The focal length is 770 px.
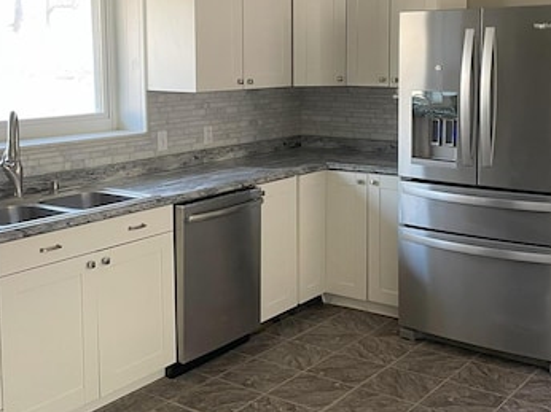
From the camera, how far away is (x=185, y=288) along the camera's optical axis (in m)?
3.67

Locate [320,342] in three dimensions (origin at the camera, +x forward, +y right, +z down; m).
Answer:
(4.15, 0.24, 0.72)

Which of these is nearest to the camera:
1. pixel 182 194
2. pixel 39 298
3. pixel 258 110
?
pixel 39 298

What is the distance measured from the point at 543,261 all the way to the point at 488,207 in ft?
1.17

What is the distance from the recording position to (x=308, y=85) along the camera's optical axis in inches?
183

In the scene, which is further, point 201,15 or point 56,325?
point 201,15

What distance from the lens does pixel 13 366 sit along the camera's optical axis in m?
3.00

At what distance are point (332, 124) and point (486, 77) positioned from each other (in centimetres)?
174

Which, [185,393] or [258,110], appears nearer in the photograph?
[185,393]

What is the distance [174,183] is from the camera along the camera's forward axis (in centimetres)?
388

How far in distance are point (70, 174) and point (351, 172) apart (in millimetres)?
1562

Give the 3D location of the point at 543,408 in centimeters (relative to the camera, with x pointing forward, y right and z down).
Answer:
(338, 116, 87)

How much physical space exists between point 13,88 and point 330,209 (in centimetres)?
189

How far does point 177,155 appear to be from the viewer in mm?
4443

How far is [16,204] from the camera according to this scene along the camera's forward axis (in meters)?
3.44

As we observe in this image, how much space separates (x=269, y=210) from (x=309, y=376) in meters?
0.91

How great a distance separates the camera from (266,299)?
167 inches

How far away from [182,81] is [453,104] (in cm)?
141

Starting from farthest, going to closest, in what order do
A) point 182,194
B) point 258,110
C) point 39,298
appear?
point 258,110 → point 182,194 → point 39,298

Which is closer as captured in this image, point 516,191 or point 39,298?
point 39,298

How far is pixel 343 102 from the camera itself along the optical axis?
512cm

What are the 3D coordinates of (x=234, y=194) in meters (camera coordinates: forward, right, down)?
(3.86, -0.20, -0.06)

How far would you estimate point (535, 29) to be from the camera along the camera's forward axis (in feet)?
11.3
